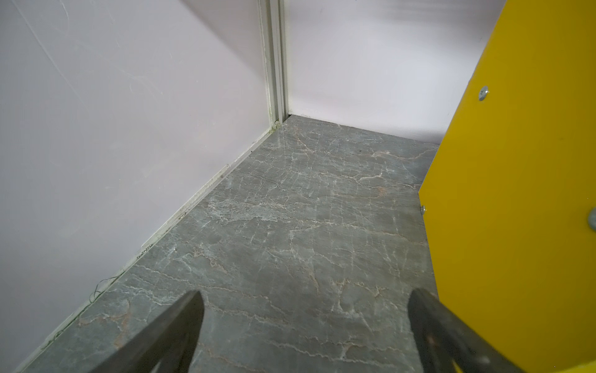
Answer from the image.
lens-to-point at (x=463, y=163) distance ... 18.5cm.
range to the point at (x=109, y=124) ... 21.5cm.
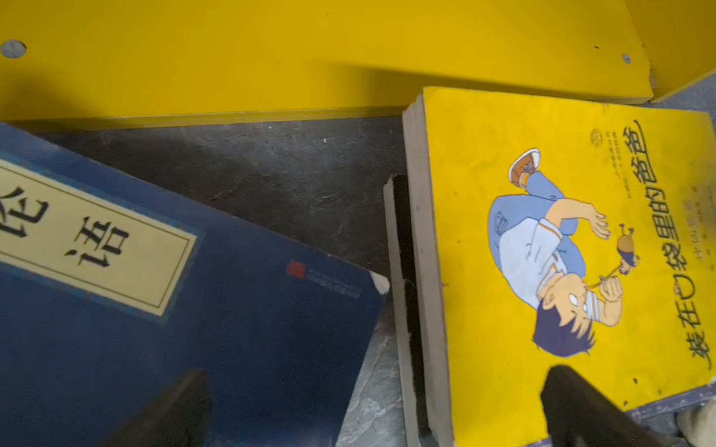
lens-to-point at (x=138, y=438) distance ... 7.5cm.
range to the point at (x=688, y=386) ... 17.7cm.
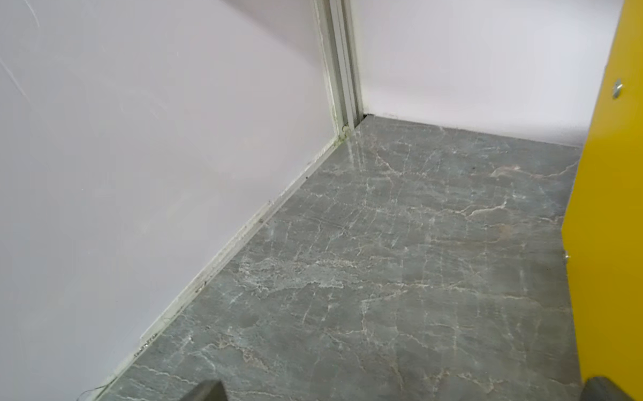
lens-to-point at (x=225, y=32) distance ... 36.4cm.
range to the point at (x=7, y=384) ... 27.8cm.
